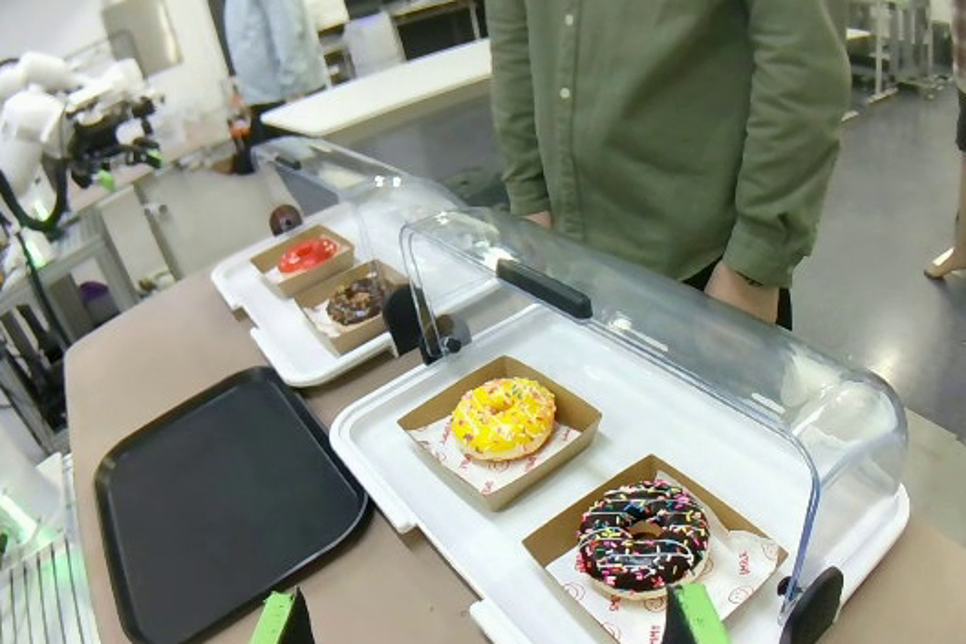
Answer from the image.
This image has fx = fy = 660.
> When the sprinkled chocolate donut near (644, 535) is moved to the yellow donut near (502, 418), is the motion up or down in the image?
up
> Is the black tray near (225, 494) to the left or right of the yellow donut near (502, 418) in the image?
left
> Suppose the fingers open to 0.037 m. Is the yellow donut near (502, 418) narrow enough to slip between them? Answer yes or no.
no
> Seen in the photo, is the black tray near (225, 494) positioned left or right of the sprinkled chocolate donut near (644, 535)?
left
> Seen in the photo, is the brown cardboard holder near (579, 416) positioned left or right of the black tray near (225, 494)?
right
> From the brown cardboard holder near (579, 416), which vertical direction in the image leads to the sprinkled chocolate donut near (644, 535)? Say up or down.
down
